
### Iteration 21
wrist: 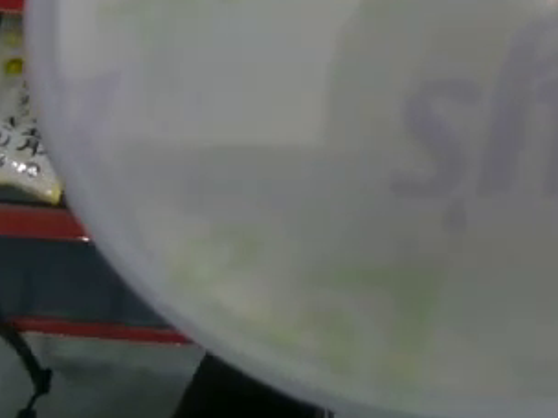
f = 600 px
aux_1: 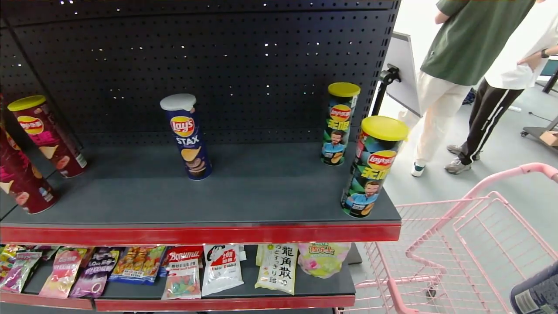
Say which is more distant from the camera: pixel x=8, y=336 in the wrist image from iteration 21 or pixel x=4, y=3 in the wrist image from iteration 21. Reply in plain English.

The farther one is pixel x=8, y=336 in the wrist image from iteration 21.

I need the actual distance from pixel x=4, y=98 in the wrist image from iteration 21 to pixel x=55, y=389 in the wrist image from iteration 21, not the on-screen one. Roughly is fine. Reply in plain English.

My estimate is 59 centimetres.


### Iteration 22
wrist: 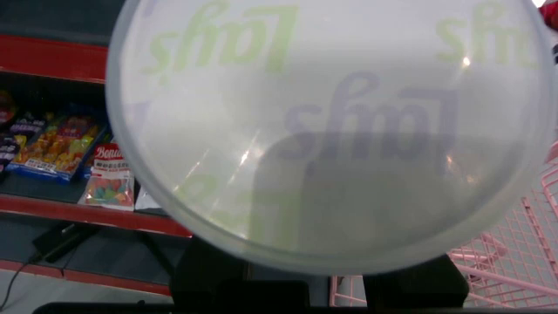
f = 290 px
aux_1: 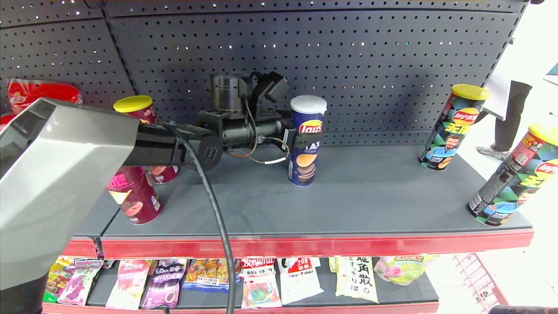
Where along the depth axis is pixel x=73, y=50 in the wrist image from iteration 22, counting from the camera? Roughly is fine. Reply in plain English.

Estimated at 32 centimetres.


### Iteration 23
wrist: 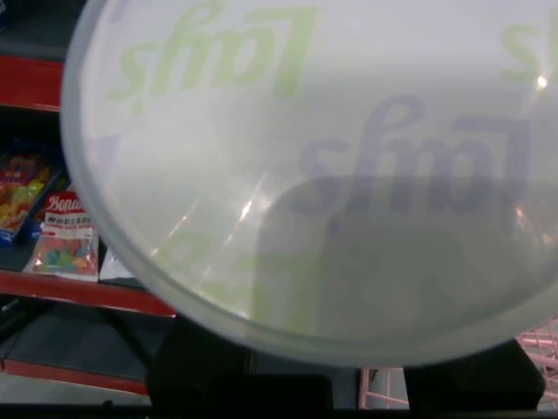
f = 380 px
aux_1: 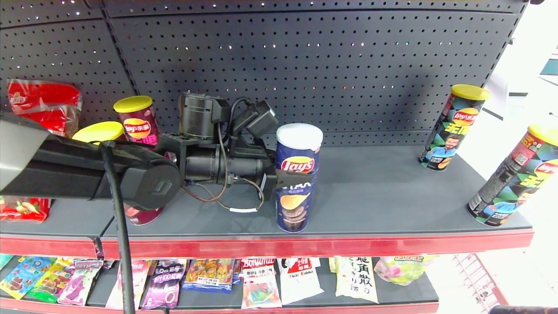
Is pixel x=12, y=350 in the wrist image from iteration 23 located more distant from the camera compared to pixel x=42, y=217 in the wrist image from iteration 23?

yes

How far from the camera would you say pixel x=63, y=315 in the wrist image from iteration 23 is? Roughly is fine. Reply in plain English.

Roughly 102 centimetres.

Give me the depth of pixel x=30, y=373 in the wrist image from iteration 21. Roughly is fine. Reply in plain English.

113 centimetres or so.

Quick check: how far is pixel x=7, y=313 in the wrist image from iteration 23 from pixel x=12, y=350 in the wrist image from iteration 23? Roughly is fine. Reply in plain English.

About 9 centimetres, straight-line.

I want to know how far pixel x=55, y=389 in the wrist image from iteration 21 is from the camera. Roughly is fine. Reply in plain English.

Maybe 113 centimetres.

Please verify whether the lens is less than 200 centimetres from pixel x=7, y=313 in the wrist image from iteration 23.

yes

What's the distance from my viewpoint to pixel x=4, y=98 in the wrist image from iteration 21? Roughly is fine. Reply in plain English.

The depth is 74 centimetres.

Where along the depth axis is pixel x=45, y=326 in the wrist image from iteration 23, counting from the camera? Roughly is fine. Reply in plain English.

About 101 centimetres from the camera.

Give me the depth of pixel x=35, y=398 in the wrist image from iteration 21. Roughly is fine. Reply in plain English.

About 113 centimetres.

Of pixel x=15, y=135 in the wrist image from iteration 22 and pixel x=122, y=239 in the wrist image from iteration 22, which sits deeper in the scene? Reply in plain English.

That's pixel x=122, y=239 in the wrist image from iteration 22.

